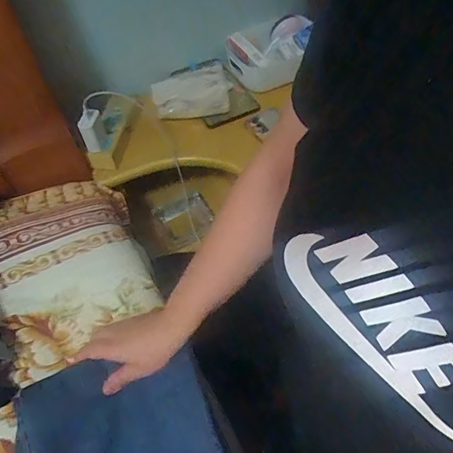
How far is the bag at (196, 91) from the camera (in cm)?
79.7
